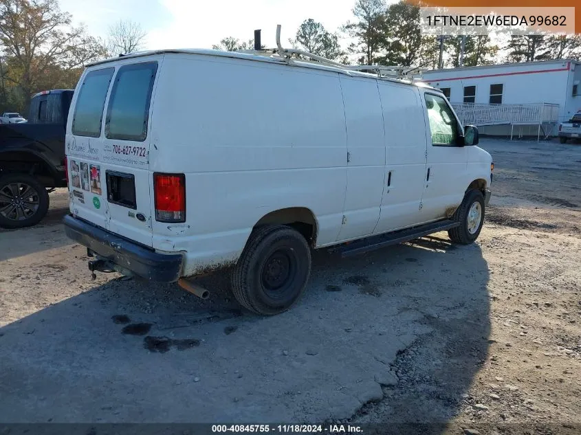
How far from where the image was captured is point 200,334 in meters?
3.93

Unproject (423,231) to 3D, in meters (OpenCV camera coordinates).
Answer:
(1.70, 0.18, 5.91)

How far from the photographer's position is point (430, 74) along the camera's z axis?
31.8m

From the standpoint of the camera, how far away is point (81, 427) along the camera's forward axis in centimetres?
276

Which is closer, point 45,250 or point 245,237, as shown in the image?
point 245,237

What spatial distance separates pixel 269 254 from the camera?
4145 mm

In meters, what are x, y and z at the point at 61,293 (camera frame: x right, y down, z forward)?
(-2.33, 0.78, 4.71)

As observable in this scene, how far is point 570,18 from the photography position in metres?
19.5

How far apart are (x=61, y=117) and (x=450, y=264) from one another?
21.2ft

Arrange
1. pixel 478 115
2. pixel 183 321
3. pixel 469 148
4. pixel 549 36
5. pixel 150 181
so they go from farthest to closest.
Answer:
pixel 549 36, pixel 478 115, pixel 469 148, pixel 183 321, pixel 150 181

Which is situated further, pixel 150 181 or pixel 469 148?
pixel 469 148

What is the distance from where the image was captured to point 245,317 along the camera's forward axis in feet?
14.0

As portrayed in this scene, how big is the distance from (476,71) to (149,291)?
29473 millimetres

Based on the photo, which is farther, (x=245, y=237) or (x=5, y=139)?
(x=5, y=139)

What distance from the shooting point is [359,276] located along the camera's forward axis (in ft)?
17.9

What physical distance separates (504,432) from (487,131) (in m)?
30.0

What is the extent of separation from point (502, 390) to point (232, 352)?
78.4 inches

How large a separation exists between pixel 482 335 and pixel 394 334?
0.77m

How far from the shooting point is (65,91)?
7617 mm

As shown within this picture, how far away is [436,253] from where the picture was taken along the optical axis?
6.46 meters

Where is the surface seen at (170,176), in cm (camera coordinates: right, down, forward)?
(-88, -30, 338)

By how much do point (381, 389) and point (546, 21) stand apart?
2123 centimetres

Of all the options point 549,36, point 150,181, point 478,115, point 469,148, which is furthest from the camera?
point 549,36
